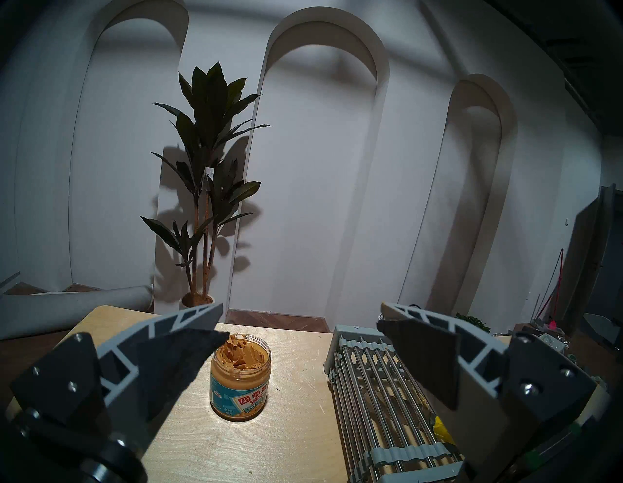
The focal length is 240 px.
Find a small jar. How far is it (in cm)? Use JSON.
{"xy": [239, 391], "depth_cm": 25.4}
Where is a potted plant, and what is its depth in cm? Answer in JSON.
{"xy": [215, 101], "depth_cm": 104.0}
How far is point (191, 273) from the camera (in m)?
1.48
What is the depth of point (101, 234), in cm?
152.9
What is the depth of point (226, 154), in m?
1.37
